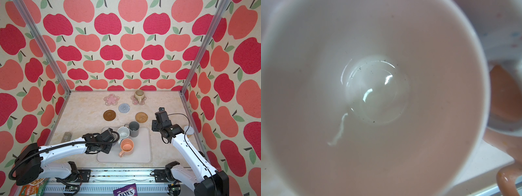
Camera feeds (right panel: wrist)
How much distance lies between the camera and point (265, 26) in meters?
0.10

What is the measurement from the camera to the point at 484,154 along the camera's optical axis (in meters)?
0.15

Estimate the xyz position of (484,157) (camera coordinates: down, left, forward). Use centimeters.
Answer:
(7.2, -12.2, 15.3)

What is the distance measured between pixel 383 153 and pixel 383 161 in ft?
0.05

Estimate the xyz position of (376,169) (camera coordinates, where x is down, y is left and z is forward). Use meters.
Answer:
(0.048, 0.011, 0.079)

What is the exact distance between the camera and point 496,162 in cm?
15.5

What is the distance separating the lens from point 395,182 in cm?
6.4

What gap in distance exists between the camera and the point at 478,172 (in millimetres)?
154

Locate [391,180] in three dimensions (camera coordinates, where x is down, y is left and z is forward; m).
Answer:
(0.045, 0.000, 0.065)

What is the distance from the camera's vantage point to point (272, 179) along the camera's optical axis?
0.13 metres

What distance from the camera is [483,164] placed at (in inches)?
6.06

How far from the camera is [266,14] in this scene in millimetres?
100

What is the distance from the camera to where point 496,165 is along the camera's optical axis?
0.15 meters
